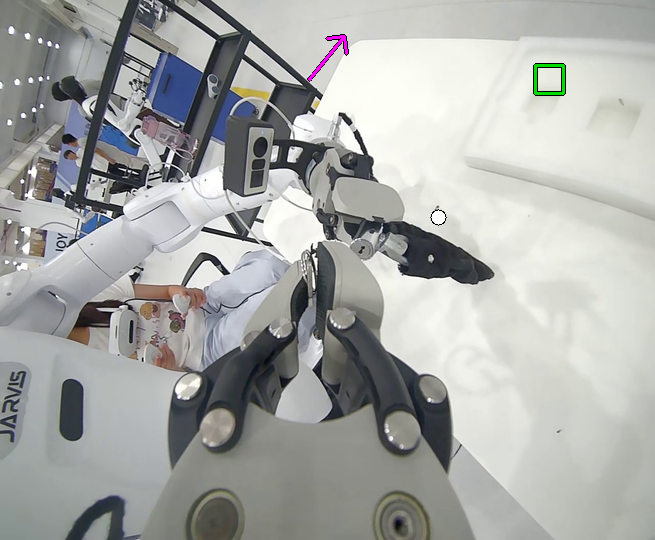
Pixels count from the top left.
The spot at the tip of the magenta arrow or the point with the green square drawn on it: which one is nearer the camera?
The point with the green square drawn on it

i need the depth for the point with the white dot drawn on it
0.438 m

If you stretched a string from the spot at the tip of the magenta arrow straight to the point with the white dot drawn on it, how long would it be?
1.737 m

